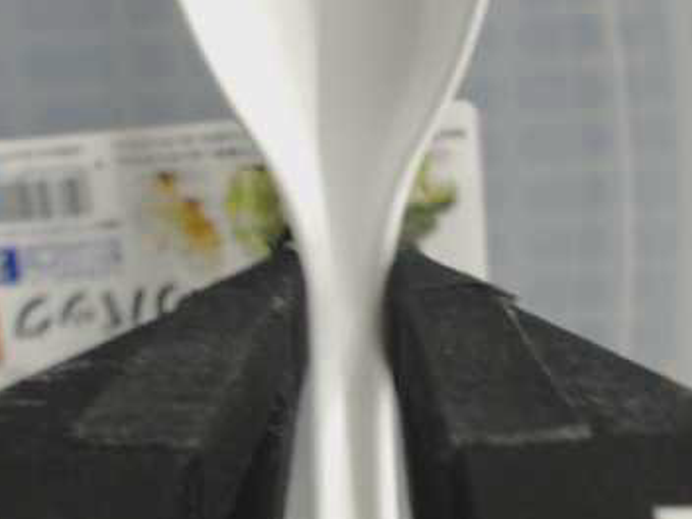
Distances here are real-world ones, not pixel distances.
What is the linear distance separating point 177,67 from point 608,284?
10.3 cm

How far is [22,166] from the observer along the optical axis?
0.860 ft

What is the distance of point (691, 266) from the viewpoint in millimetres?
271

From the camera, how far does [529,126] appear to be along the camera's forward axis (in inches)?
10.32

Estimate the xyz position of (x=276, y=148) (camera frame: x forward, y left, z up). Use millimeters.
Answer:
(161, 9, 14)

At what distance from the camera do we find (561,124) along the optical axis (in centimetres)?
26.2

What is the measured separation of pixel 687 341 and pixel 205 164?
4.43 inches

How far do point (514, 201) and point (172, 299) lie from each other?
0.250ft

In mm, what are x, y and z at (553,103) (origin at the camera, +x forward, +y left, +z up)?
(261, -43, 33)

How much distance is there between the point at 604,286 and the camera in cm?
27.2

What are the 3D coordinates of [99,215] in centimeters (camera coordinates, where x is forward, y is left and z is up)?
(26.5, 5.2, 0.9)

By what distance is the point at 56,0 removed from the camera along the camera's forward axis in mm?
255

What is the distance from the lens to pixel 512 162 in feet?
0.866

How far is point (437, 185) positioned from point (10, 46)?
93 mm

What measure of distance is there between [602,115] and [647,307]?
44 millimetres

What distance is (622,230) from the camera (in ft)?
0.880

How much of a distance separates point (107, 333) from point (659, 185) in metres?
0.123

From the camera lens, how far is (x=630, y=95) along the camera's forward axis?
26.0 centimetres
